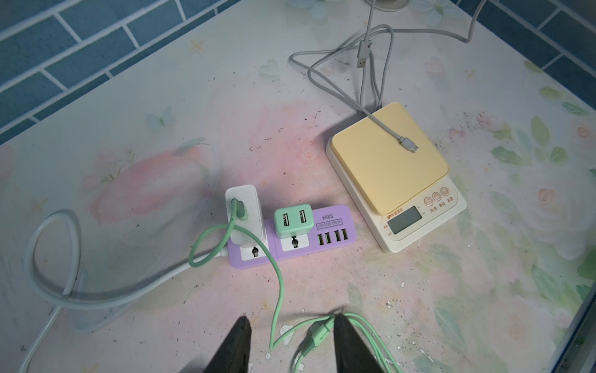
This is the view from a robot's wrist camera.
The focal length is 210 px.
Which one's nearer to the gripper jaws — the purple power strip or the yellow electronic scale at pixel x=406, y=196? the purple power strip
Gripper needs to go left or right to reach the white adapter? left
Is my end effector aligned on the green USB charger inside 4 cm? Answer yes or no. yes
How far past the fingertips, in the pointing direction, is the white adapter, in centimeters? Round it. around 13 cm
